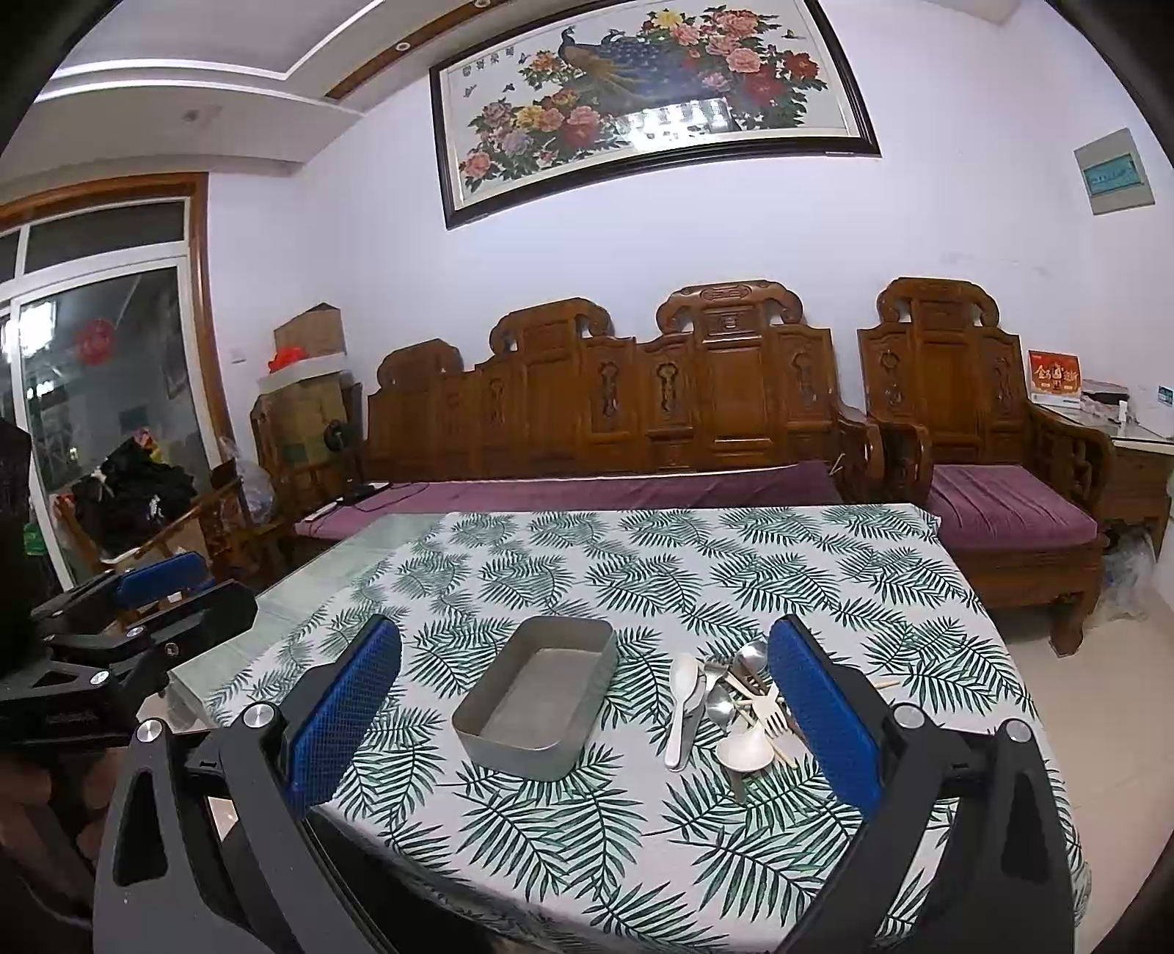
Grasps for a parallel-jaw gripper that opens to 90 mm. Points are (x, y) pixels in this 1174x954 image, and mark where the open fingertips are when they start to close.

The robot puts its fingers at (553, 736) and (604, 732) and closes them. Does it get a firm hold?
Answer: Yes

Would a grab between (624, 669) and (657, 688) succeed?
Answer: No

